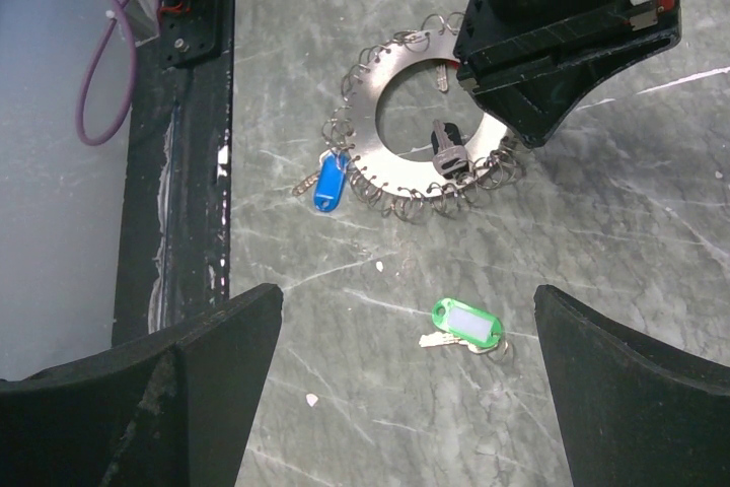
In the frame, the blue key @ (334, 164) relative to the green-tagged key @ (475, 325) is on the left.
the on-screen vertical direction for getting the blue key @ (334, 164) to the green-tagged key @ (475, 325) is down
